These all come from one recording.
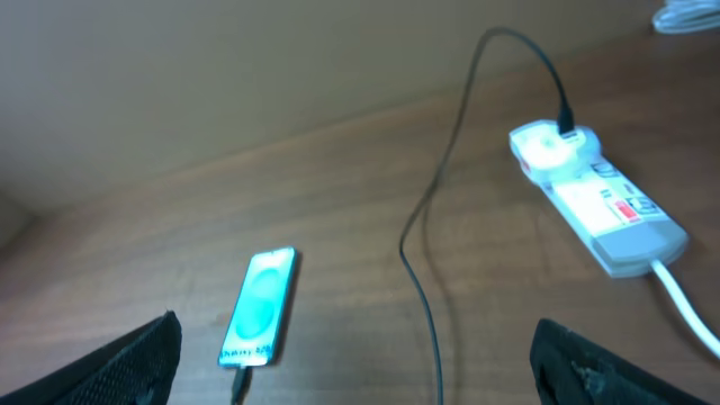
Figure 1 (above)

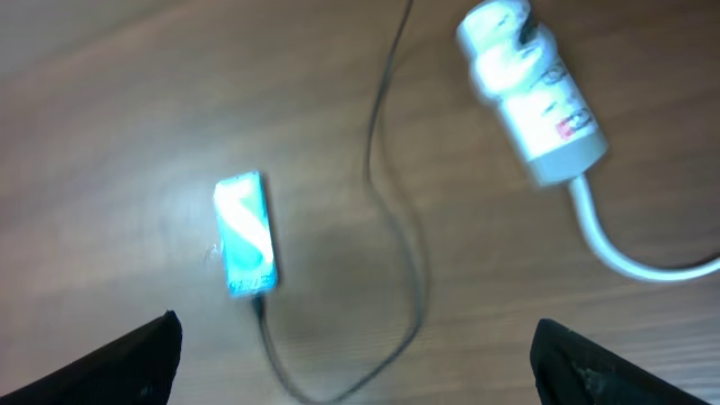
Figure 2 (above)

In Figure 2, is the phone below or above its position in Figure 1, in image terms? above
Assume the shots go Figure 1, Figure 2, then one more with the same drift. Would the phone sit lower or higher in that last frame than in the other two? higher
